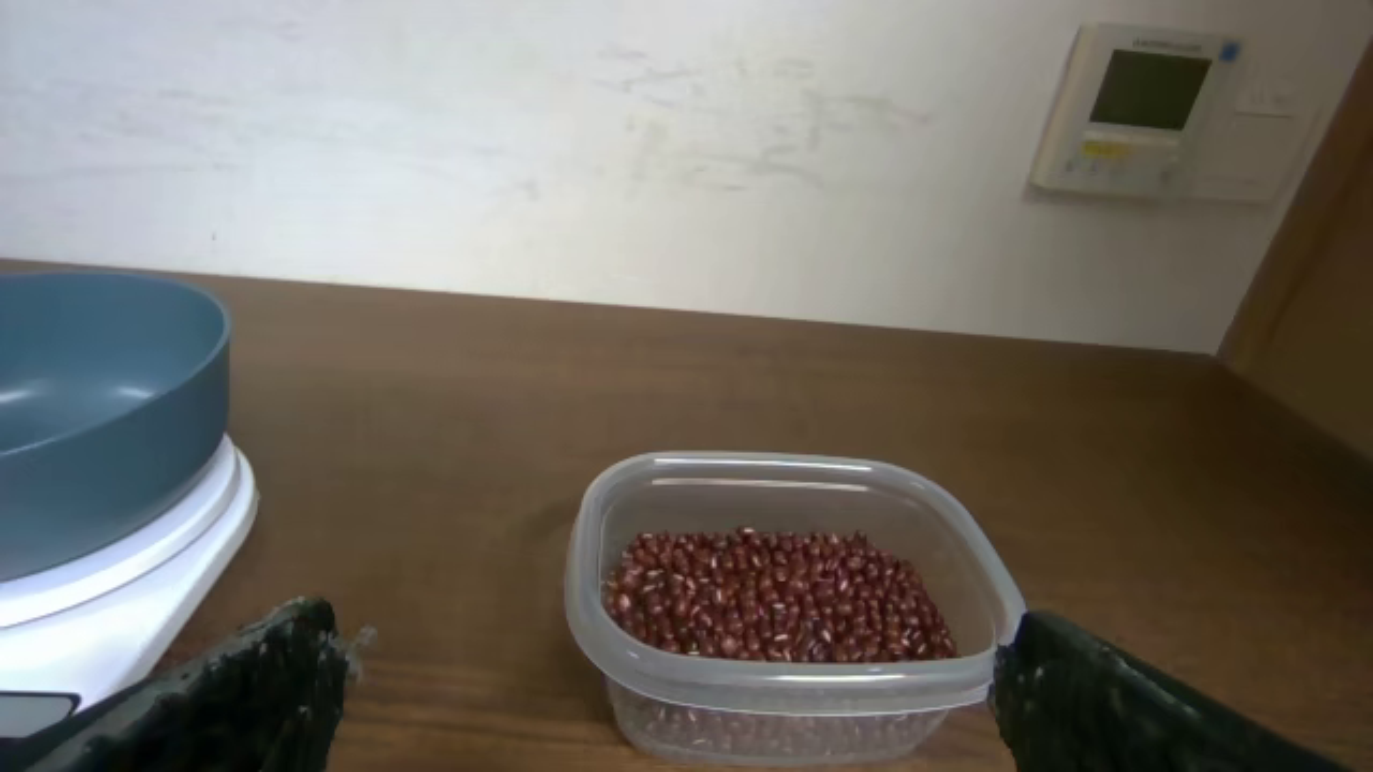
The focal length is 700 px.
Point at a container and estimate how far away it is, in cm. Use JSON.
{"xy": [709, 710], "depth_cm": 23.1}
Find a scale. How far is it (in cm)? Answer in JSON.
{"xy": [93, 612], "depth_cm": 26.2}
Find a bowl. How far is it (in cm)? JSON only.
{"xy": [112, 335], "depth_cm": 34.2}
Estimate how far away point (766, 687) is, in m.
0.210
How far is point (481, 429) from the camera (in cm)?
43.5
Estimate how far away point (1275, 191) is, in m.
0.595
